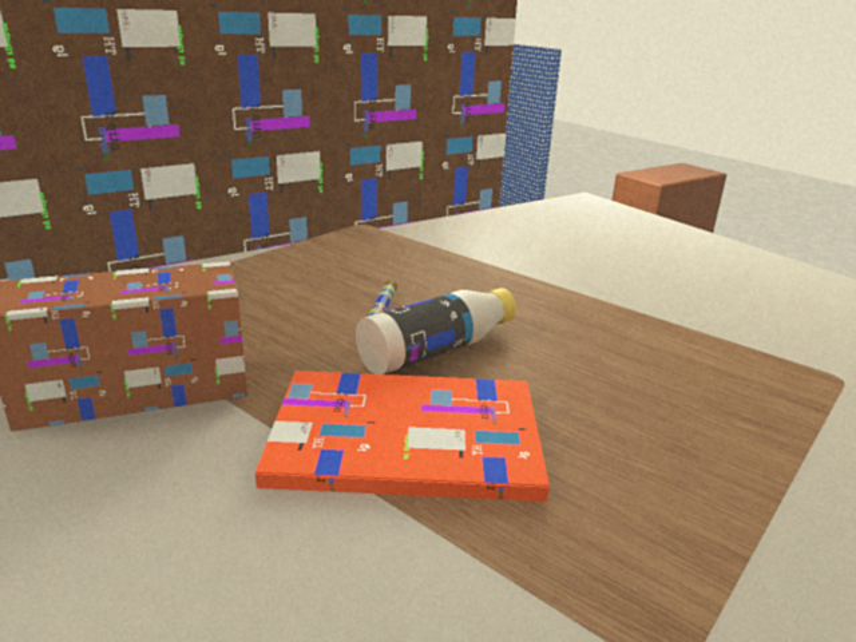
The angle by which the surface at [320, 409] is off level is 0°.
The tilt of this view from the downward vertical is 64°.
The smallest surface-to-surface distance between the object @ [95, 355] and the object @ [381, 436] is 31 millimeters.
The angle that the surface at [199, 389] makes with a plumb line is 0°.
